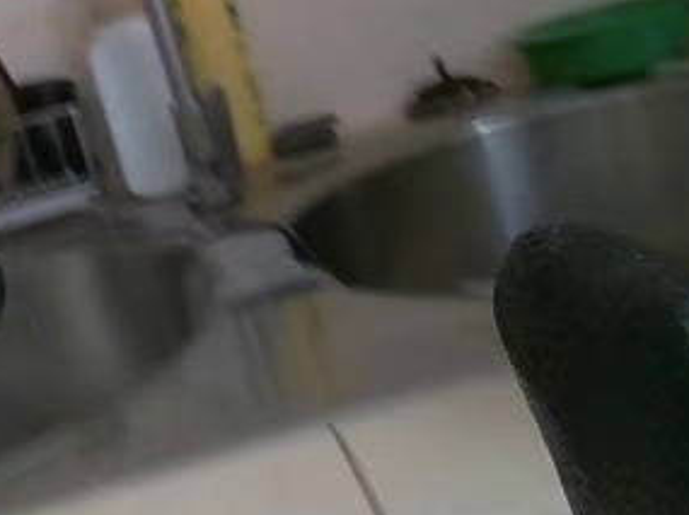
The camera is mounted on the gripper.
From the lens, the surface at 385,496 is about 26 cm away.
The distance separating the surface at 656,54 and the surface at 516,250 is roughly 67 cm.
Seen from the camera, the surface at 547,390 lies at a depth of 10 cm.
Relative to the camera, the surface at 73,192 is deeper than the surface at 516,250 by 59 cm.
The camera is separated from the surface at 308,489 by 27 cm.
The surface at 656,54 sits 74 cm from the camera.
